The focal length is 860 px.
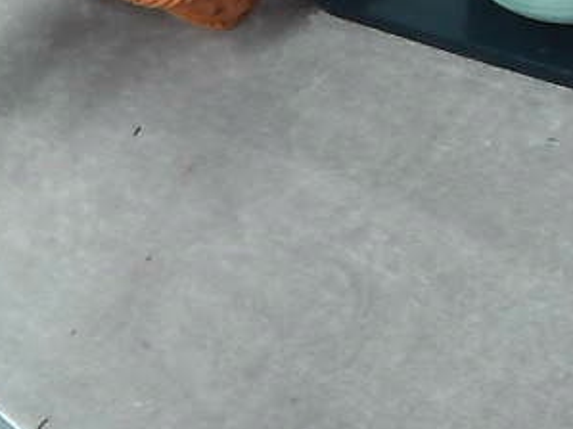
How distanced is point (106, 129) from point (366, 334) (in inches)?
7.33

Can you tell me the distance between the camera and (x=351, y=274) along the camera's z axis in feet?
1.196

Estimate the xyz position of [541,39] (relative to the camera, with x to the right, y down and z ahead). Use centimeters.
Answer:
(10.6, -7.3, 38.7)

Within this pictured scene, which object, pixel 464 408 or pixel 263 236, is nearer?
pixel 464 408

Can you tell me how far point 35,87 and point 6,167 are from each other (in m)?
0.053

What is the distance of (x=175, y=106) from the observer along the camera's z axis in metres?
0.442

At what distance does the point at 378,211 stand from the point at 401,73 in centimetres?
7.1

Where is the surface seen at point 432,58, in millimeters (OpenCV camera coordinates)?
(64, -70, 405)

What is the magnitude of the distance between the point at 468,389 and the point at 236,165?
151mm

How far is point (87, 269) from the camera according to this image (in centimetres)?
40.9

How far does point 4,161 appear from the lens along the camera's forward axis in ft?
1.518

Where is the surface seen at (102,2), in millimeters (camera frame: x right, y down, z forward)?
(-106, -123, 498)

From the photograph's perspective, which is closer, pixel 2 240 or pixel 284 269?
pixel 284 269

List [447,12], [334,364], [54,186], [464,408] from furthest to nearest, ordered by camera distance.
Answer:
[54,186]
[447,12]
[334,364]
[464,408]

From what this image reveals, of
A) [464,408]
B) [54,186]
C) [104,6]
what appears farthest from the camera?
[104,6]

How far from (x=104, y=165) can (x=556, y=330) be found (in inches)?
9.05

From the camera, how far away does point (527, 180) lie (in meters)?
0.362

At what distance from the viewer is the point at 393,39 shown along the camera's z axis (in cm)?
41.7

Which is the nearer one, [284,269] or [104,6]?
[284,269]

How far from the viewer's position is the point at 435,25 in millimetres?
407

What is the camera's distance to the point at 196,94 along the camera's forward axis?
1.447 ft

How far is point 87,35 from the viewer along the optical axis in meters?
0.489

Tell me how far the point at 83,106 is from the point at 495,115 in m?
0.214
